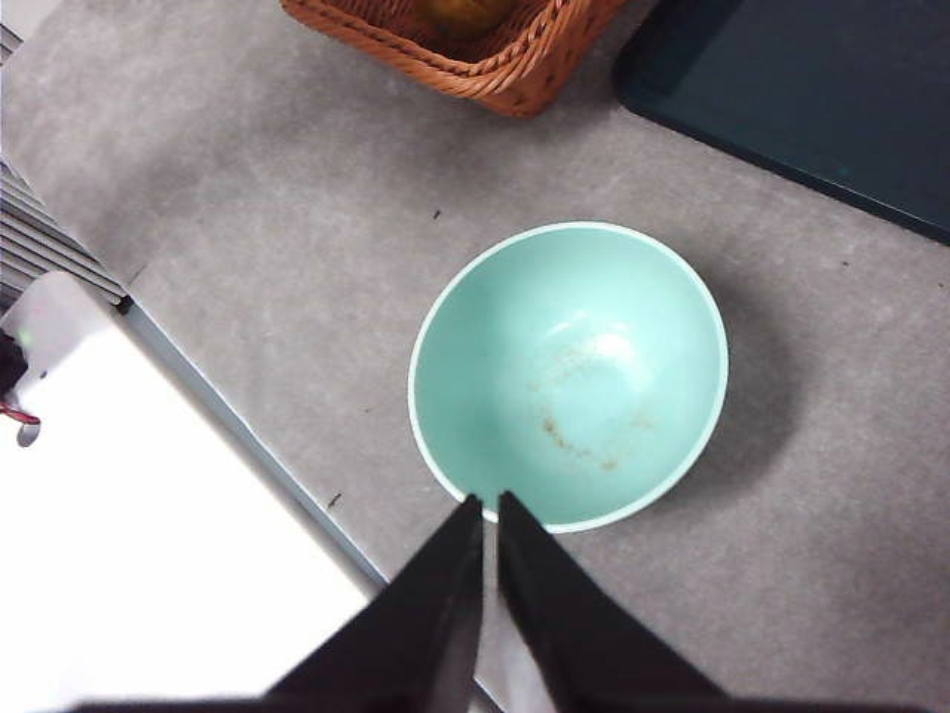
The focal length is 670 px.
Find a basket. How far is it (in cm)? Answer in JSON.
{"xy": [512, 70], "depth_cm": 29.7}
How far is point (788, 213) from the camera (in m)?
0.292
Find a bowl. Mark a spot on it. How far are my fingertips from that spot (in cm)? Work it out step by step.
Where the fingertips would meet: pixel (492, 515), depth ≈ 12.3 cm
Bowl: pixel (569, 367), depth ≈ 30.2 cm
Forward = object depth - fingertip depth = 30.2 - 12.3 = 17.9 cm
Right of the fingertips ≈ 3.6 cm
Down from the fingertips ≈ -2.4 cm
Total distance = sqrt(forward^2 + right^2 + down^2) = sqrt(17.9^2 + 3.6^2 + (-2.4)^2) = 18.4 cm
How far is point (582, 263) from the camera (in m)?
0.284
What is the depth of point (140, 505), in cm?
36.3
